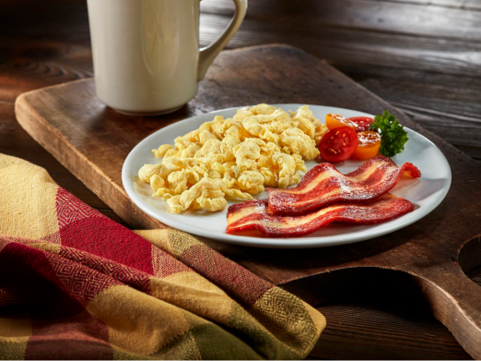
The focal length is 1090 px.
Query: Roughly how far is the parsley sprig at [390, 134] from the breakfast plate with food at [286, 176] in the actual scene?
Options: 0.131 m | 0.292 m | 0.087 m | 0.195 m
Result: 0.087 m
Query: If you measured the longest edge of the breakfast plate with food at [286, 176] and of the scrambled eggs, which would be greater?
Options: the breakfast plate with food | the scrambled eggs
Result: the breakfast plate with food
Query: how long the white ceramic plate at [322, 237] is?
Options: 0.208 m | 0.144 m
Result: 0.208 m
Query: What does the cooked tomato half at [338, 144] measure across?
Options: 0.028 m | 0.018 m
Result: 0.028 m
